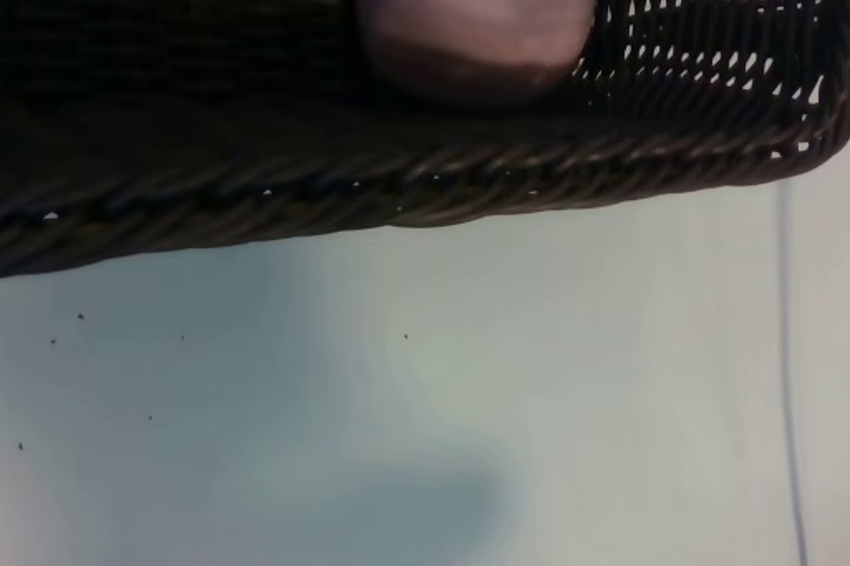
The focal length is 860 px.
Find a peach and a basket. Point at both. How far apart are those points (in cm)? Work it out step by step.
Peach: at (471, 42), depth: about 28.0 cm
Basket: at (302, 181), depth: about 19.0 cm
Gap across the image: about 7.6 cm
Depth gap = 28.0 - 19.0 = 9.0 cm
Straight-line distance = sqrt(gap across the image^2 + depth gap^2) = sqrt(7.6^2 + 9.0^2) = 11.8 cm
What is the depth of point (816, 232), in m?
0.420
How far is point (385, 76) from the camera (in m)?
0.292
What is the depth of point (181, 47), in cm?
26.2
